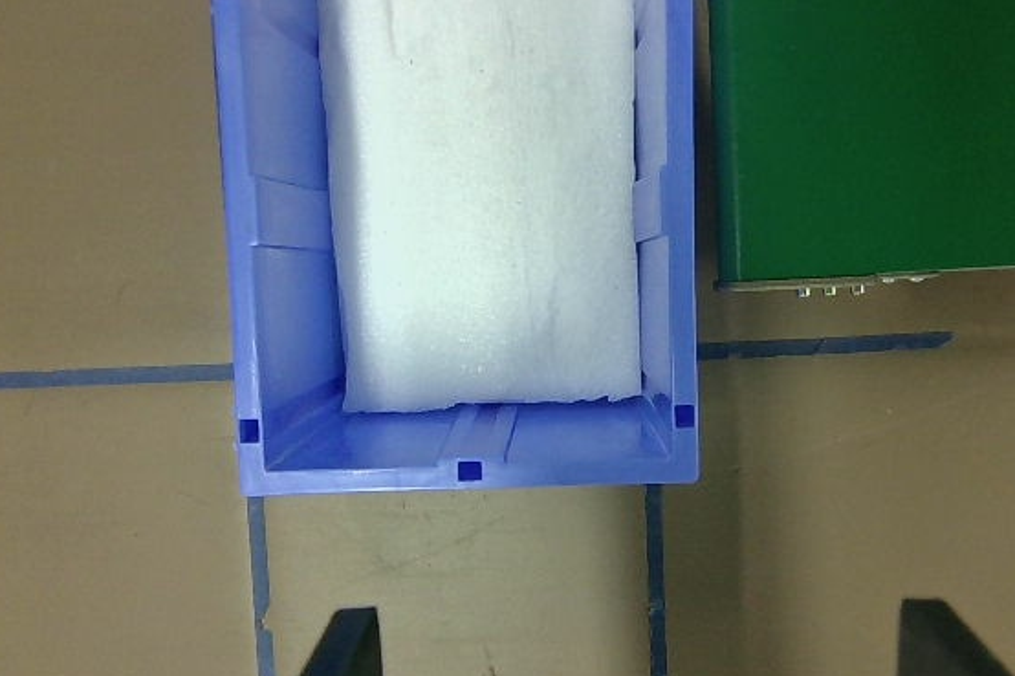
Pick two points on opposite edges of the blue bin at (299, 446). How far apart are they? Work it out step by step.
Actual span ≈ 20.2 cm
Edge pixels: (224, 187), (692, 181)
Span in the image = √((692 - 224)² + (187 - 181)²) = 468 px
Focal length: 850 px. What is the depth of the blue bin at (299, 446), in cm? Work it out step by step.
Distance from the camera = focal length × actual span / span in the image = 850 × 20.2 / 468 = 36.7 cm
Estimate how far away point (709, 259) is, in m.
0.507
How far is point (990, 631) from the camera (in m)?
0.532
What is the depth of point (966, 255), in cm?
43.9
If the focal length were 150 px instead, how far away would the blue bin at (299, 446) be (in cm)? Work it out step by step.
Distance from the camera = focal length × actual span / span in the image = 150 × 20.2 / 468 = 6.5 cm
